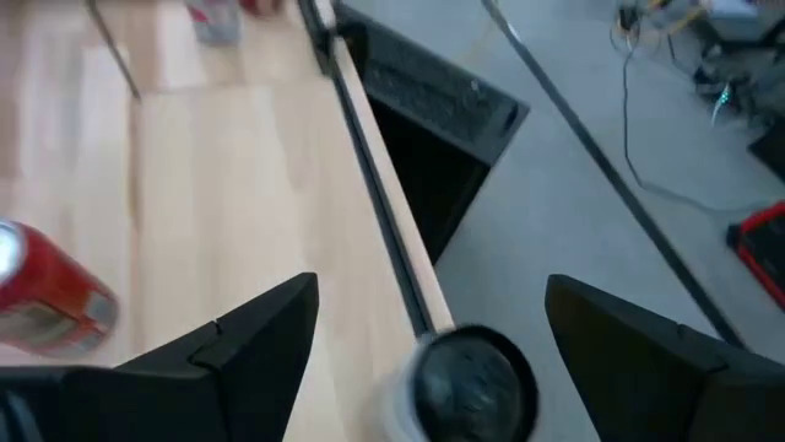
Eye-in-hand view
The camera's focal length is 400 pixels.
(1) Am I to the right of the can seen at 58,305, meaning I should slide left? Return a boolean.
Solution: true
(2) how far ahead of the gripper tips is the can seen at 58,305 along its axis
Solution: 12.4 cm
(3) In the camera's picture, would you move the gripper up or down to point at the can seen at 58,305?
Solution: down
